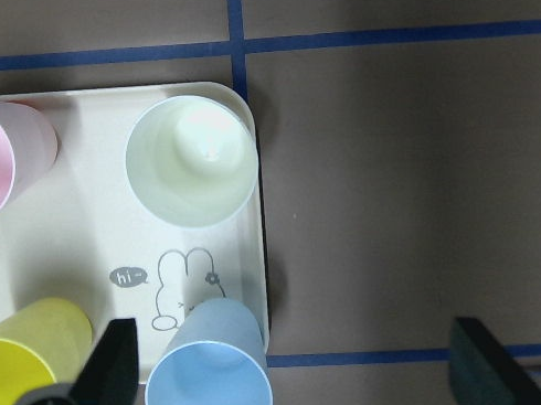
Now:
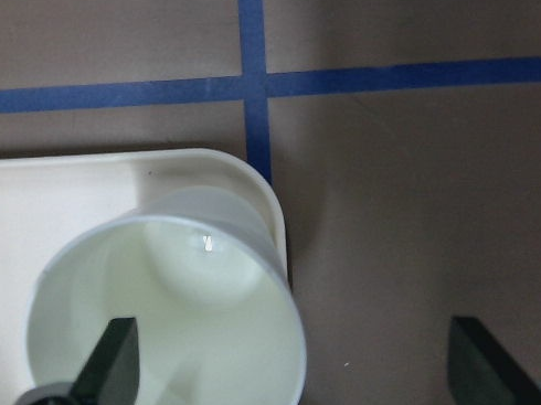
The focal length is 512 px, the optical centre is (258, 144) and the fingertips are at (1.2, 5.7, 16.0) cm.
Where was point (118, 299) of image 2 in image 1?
[161, 165]
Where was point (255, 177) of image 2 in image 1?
[238, 98]
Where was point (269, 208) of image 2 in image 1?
[246, 116]
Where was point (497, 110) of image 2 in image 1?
[377, 60]
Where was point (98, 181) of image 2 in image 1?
[146, 102]
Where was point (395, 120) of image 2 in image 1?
[319, 66]
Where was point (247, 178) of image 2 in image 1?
[233, 99]
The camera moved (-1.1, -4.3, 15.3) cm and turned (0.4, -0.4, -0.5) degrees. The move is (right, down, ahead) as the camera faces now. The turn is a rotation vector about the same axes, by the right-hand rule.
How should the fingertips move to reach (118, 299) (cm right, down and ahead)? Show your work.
Match in image 1: (161, 165)
Lens distortion: small
Corrected for the turn = (161, 165) rotated by (-0.4, 0.4, 0.5) degrees = (164, 168)
Disparity in y = 168 - 299 = -131 px
Pixels from centre = 168 - 144 = 24 px
Depth = (focal length * move down - pixels from centre * move ahead) / disparity = (512 * (-4.3) - 24 * 15.3) / (-131) = (-2201.6 - 367.2) / (-131) = -2568.8 / (-131) = 19.6 cm
Right of the camera = (x - centre x) * depth / focal length = (118 - 258) * 19.6 / 512 = -5.4 cm
Down from the camera = (y - centre y) * depth / focal length = (299 - 144) * 19.6 / 512 = 5.9 cm
From the fingertips = (right, down, depth) - fingertips = (-5.4, 5.9, 19.6) - (1.2, 5.7, 16.0) = (-6.6, 0.2, 3.6) cm
If I closed now, would that point be between the fingertips? no
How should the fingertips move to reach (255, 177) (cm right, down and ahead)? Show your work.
Match in image 1: (238, 98)
Lens distortion: small
Corrected for the turn = (238, 98) rotated by (-0.4, 0.4, 0.5) degrees = (242, 101)
Disparity in y = 101 - 177 = -76 px
Pixels from centre = 101 - 144 = -43 px
Depth = (focal length * move down - pixels from centre * move ahead) / disparity = (512 * (-4.3) - (-43) * 15.3) / (-76) = (-2201.6 - (-657.9)) / (-76) = -1543.7 / (-76) = 20.3 cm
Right of the camera = (x - centre x) * depth / focal length = (255 - 258) * 20.3 / 512 = -0.1 cm
Down from the camera = (y - centre y) * depth / focal length = (177 - 144) * 20.3 / 512 = 1.3 cm
From the fingertips = (right, down, depth) - fingertips = (-0.1, 1.3, 20.3) - (1.2, 5.7, 16.0) = (-1.3, -4.4, 4.3) cm
If I closed now, would that point be between the fingertips? no
